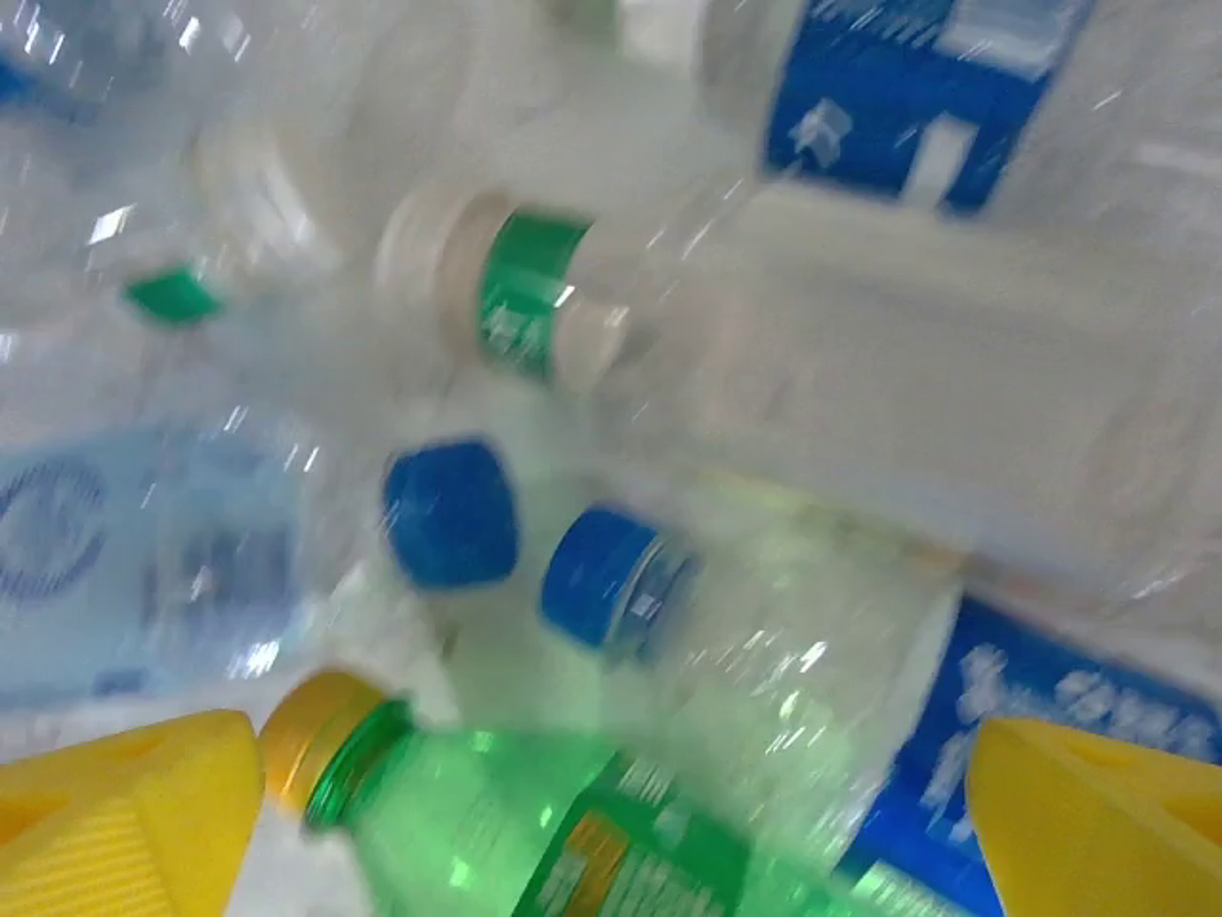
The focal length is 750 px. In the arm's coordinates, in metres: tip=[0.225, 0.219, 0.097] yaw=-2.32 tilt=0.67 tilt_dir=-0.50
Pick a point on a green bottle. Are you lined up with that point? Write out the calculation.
Green bottle: at (571, 841)
Spot straight below the gripper: (668, 711)
Offset right in the picture ≈ -0.013 m
Offset up in the picture ≈ -0.019 m
Picture right, in the arm's axes = (cos(yaw), sin(yaw)) = (cos(-2.32), sin(-2.32)) = (-0.681, -0.732)
Picture up, in the arm's axes = (-sin(yaw), cos(yaw)) = (0.732, -0.681)
Move = offset right * picture right + offset up * picture up = -0.013 * (-0.681, -0.732) + (-0.019) * (0.732, -0.681) = (-0.005, 0.022) m
Goal = tip + move = (0.225, 0.219) + (-0.005, 0.022) = (0.220, 0.241) m
Distance to move = sqrt((-0.005)^2 + 0.022^2) = 0.023 m
Lined up (within 0.02 m)? 0.023 >= 0.02, so no
